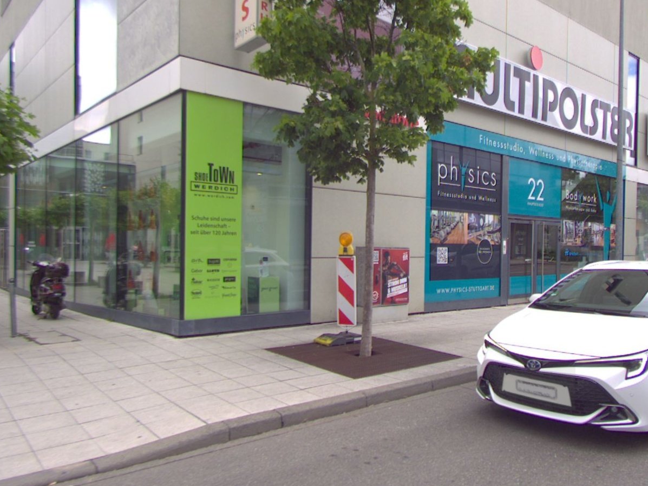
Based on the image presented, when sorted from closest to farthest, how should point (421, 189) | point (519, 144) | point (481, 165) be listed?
point (421, 189) < point (481, 165) < point (519, 144)

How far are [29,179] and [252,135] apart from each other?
4532cm

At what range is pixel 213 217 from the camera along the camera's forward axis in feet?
28.0

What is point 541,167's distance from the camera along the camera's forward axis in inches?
559

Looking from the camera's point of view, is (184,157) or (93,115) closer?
(184,157)

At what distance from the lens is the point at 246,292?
947 centimetres

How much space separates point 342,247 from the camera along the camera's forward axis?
33.3 feet

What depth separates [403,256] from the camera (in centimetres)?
1048

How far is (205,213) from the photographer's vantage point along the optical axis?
8.50 metres

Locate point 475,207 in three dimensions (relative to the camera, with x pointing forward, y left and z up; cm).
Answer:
(1248, -358, 81)

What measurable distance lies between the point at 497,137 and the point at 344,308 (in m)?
7.07

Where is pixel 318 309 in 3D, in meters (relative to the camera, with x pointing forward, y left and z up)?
(9.79, 0.09, -1.18)

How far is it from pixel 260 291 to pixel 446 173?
200 inches

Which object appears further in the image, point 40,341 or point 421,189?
point 421,189

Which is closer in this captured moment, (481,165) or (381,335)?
(381,335)

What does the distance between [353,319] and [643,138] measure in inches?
596

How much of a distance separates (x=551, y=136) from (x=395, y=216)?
6.44 metres

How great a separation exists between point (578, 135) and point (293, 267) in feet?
33.8

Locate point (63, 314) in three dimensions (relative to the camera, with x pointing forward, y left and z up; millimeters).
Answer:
(11965, 5586, -1476)

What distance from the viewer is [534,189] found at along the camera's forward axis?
46.0 ft

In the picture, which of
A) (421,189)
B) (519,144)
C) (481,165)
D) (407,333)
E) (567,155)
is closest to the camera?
(407,333)

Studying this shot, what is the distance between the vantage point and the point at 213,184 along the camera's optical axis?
8.52 meters

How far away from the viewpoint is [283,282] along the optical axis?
9868 millimetres
